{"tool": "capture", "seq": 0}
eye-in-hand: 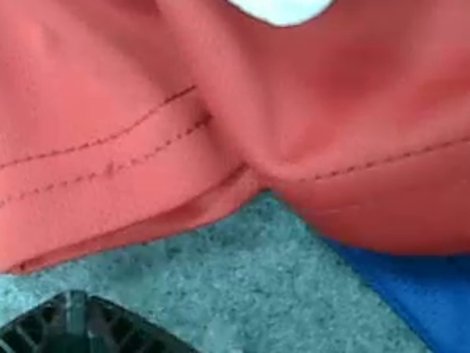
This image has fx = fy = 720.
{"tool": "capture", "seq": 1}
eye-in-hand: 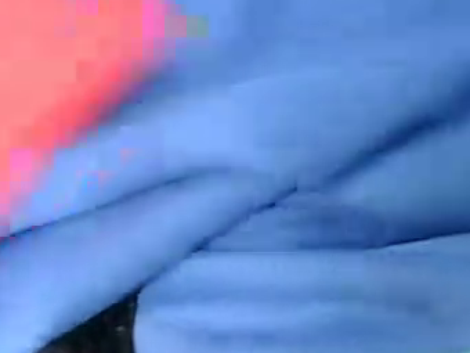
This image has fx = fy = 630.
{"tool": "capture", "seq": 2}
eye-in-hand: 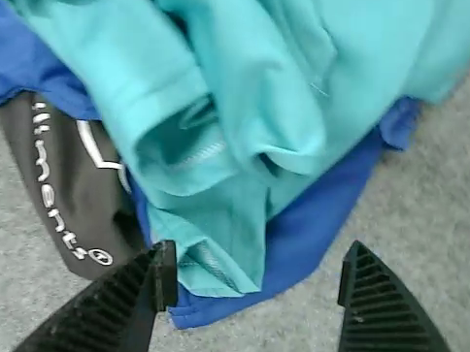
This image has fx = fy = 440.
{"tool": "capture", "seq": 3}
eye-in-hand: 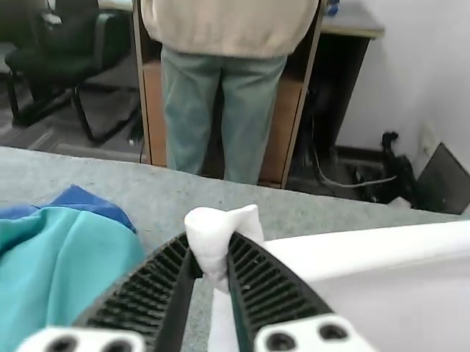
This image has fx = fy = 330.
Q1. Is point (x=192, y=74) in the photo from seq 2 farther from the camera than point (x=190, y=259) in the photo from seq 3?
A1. Yep

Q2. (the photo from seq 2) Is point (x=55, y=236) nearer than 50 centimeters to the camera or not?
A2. Yep

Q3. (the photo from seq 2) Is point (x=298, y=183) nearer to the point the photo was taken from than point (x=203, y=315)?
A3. Yep

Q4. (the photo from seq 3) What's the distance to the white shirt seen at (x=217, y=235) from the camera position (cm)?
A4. About 11.7 centimeters

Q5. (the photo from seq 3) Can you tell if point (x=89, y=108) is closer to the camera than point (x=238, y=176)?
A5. Nope

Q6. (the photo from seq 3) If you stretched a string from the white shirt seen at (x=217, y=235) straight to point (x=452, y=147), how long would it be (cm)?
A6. About 154.7 centimeters

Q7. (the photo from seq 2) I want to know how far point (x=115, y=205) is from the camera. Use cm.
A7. About 22.2 centimeters

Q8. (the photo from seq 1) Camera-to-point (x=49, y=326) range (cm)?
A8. About 11.3 centimeters

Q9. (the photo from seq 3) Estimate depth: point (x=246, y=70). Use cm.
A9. About 93.2 centimeters

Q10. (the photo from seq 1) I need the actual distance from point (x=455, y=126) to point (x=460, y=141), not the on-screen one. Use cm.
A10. About 0.3 centimeters

